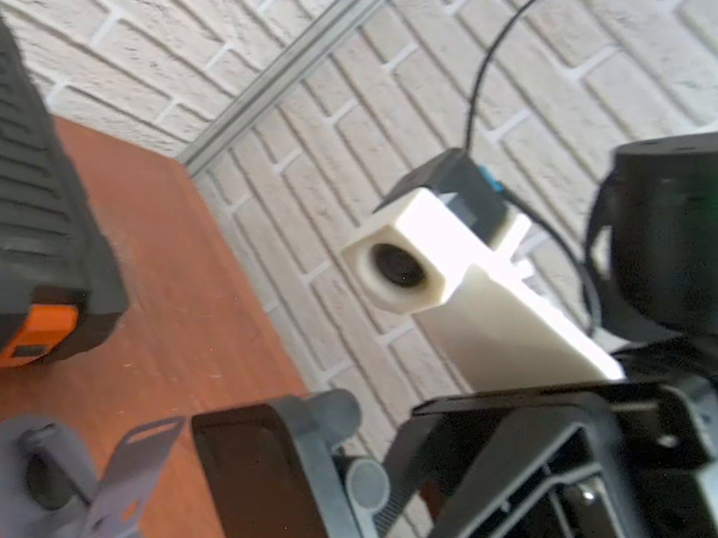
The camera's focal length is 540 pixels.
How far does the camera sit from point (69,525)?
10.9 in.

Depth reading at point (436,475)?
8.7 in.

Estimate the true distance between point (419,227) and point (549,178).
21.0 in.

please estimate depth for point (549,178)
27.4 in.

